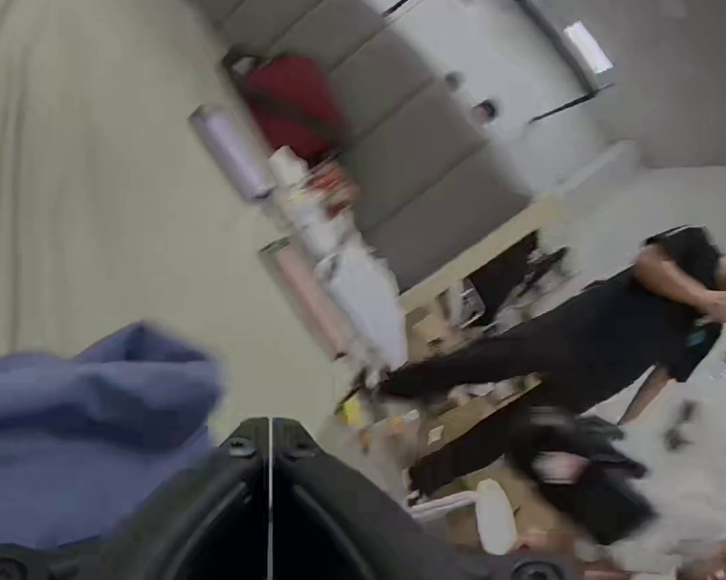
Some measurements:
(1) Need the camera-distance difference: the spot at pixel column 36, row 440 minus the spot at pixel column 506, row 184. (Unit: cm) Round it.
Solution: -60 centimetres.
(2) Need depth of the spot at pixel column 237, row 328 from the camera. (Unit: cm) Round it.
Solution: 34 centimetres.
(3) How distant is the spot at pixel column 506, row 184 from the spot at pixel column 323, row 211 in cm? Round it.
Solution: 37 centimetres.
